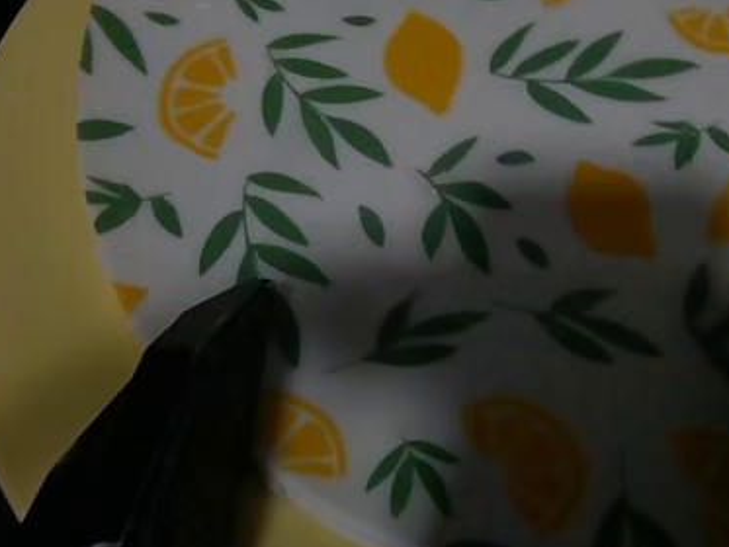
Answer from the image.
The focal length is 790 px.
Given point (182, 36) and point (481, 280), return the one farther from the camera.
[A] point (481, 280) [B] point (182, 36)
B
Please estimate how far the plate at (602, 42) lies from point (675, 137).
2.0 centimetres
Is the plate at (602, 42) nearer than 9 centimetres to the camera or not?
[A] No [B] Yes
A
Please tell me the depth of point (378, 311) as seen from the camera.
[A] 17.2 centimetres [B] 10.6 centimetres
B
